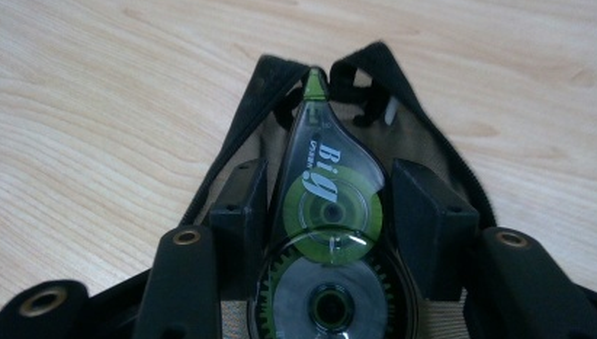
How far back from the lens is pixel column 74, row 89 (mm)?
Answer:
around 241 mm
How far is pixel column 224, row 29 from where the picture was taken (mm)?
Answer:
around 250 mm
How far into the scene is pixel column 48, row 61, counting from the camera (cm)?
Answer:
around 25.7 cm
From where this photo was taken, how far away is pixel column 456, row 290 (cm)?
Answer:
around 7.2 cm
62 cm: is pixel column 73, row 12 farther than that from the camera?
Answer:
no
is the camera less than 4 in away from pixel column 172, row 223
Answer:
no
